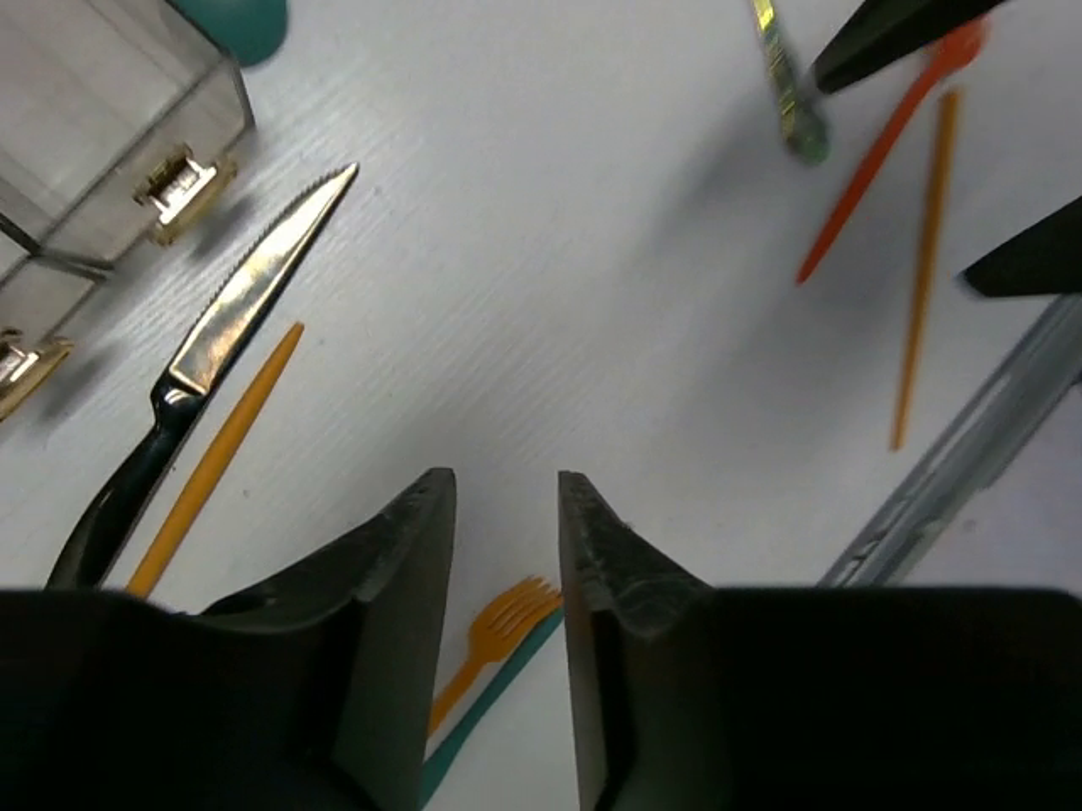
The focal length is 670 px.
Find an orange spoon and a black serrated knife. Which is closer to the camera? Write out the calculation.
Orange spoon: at (959, 51), depth ~ 32.9 cm
Black serrated knife: at (227, 325), depth ~ 25.6 cm
Compare the depths: 25.6 < 32.9
Closer: black serrated knife
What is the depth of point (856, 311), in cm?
34.0
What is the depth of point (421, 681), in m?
0.105
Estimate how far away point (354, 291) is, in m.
0.269
